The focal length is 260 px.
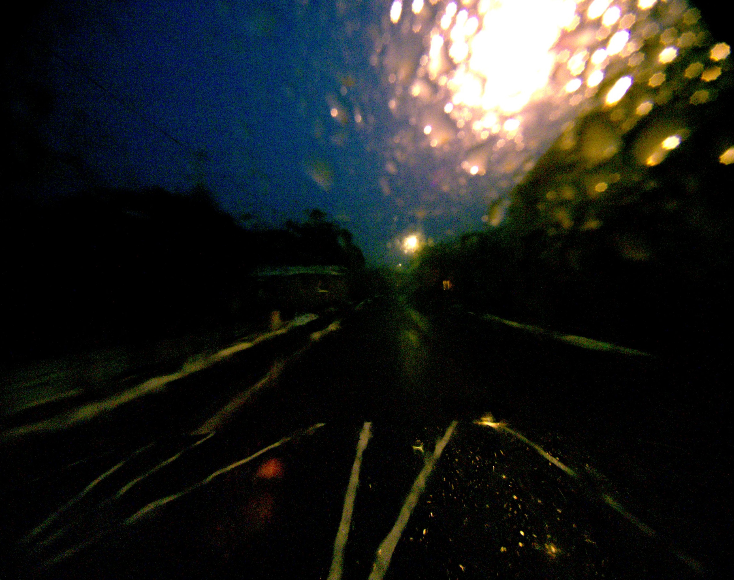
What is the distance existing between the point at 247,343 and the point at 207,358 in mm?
1595

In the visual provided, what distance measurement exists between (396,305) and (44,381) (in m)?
20.8

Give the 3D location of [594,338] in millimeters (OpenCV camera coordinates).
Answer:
(6470, 1294, 7370)

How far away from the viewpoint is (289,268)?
20991mm

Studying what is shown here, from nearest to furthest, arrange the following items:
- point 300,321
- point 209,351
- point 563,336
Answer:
point 209,351 → point 563,336 → point 300,321

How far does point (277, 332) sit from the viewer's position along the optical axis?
9.08m

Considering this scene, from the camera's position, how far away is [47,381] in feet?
13.2

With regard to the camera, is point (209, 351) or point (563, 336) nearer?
point (209, 351)

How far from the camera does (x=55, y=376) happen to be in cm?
428

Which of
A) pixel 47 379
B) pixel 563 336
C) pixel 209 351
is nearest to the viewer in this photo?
pixel 47 379

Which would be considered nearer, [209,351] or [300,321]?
[209,351]

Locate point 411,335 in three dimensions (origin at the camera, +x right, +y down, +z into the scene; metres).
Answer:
(1.48, 1.46, 8.81)

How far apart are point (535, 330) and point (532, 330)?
0.22 feet

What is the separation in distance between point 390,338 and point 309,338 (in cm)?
264

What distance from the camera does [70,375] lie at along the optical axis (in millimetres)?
4359

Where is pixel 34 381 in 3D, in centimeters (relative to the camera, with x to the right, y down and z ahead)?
(-532, 141, 411)

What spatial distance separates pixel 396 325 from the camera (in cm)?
1143

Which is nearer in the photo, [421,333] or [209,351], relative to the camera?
[209,351]

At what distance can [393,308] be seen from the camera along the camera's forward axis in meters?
20.0

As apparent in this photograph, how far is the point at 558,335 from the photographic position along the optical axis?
7.93m

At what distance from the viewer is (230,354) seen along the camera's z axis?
6216mm

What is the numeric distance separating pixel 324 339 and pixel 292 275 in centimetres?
1260

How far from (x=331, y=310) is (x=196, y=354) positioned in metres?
14.1
